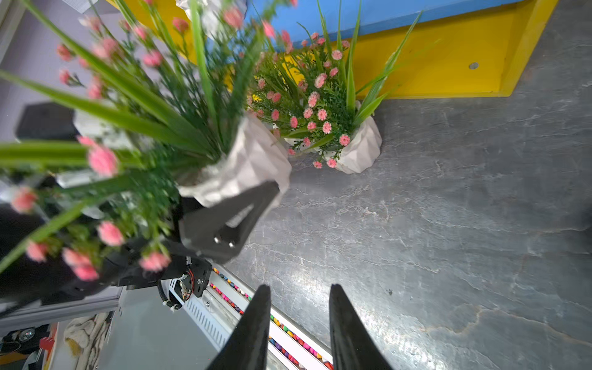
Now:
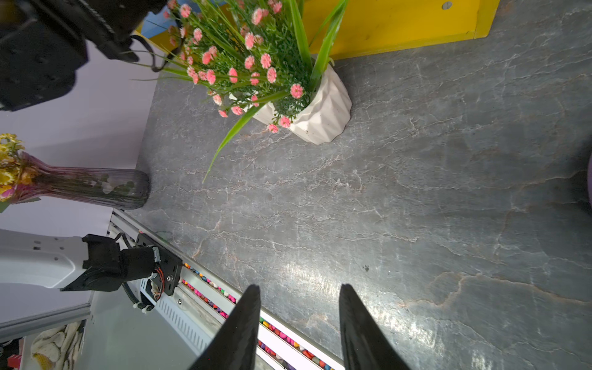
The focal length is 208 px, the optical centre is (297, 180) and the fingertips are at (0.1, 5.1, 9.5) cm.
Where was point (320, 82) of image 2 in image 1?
[359, 127]
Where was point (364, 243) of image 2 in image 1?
[389, 269]
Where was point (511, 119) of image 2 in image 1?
[530, 172]
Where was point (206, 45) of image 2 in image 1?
[266, 90]
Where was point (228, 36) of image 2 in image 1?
[286, 85]
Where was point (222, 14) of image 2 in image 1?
[288, 73]
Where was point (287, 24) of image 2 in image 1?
[340, 85]
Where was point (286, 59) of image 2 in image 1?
[335, 111]
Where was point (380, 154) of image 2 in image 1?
[406, 189]
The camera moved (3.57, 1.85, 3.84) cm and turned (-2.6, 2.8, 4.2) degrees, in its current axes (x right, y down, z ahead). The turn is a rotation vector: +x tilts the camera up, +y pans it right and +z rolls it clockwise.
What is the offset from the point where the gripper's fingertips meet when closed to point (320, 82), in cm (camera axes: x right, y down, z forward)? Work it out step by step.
In image 1: (359, 127)
Lens distortion: small, but non-square pixels can throw off triangulation
Depth ≈ 22.3 cm
Right of the camera ≈ 2.5 cm
Down from the camera ≈ -9.7 cm
Offset = (right, down, depth) - fingertips = (2.5, -9.7, 22.3) - (0.1, 5.1, 9.5) = (2.4, -14.8, 12.8) cm
Would the fingertips close on that exact spot? no
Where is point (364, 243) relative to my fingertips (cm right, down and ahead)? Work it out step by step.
In image 1: (389, 269)
Lens distortion: small
Without the rotation = (389, 269) rotated by (2.6, -2.8, -4.2) degrees = (381, 250)
Shift in x = 381 - 364 = 17 px
Pixels from centre = 381 - 297 = 84 px
Depth = (focal length × move right - pixels from centre × move ahead) / shift = (208 × 3.57 - 84 × 3.84) / 17 = (742.56 - 322.56) / 17 = 420 / 17 = 24.7 cm
Right of the camera ≈ 8.0 cm
Down from the camera ≈ 7.1 cm
Offset = (right, down, depth) - fingertips = (8.0, 7.1, 24.7) - (0.1, 5.1, 9.5) = (7.9, 2.0, 15.2) cm
Would the fingertips close on that exact spot? no
